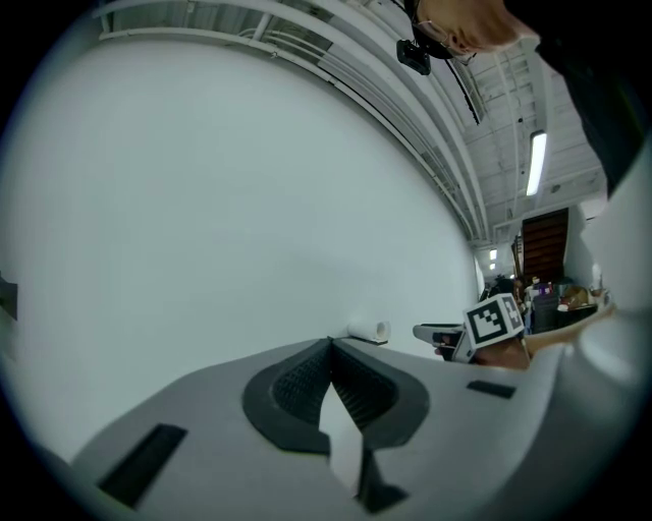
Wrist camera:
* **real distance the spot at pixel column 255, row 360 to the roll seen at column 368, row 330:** 39 cm
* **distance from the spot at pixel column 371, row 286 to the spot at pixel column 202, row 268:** 52 cm
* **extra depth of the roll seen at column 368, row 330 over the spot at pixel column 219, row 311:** 12 cm
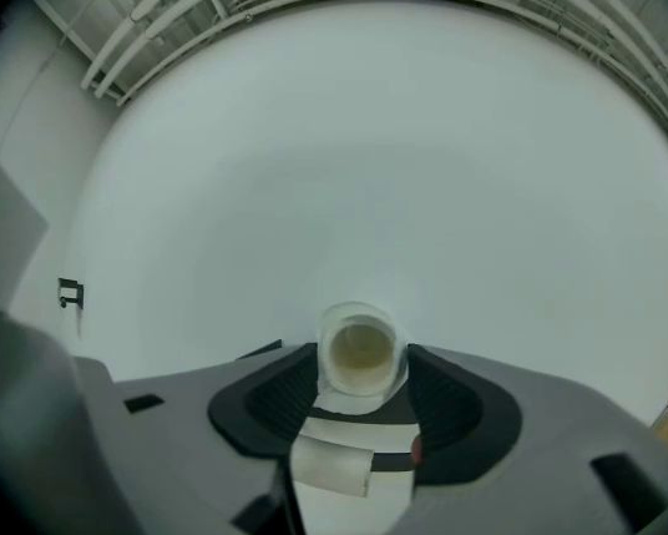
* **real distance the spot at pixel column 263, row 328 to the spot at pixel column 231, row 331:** 5 cm
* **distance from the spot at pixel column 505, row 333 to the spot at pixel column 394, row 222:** 20 cm
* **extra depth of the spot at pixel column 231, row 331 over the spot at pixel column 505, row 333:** 7 cm
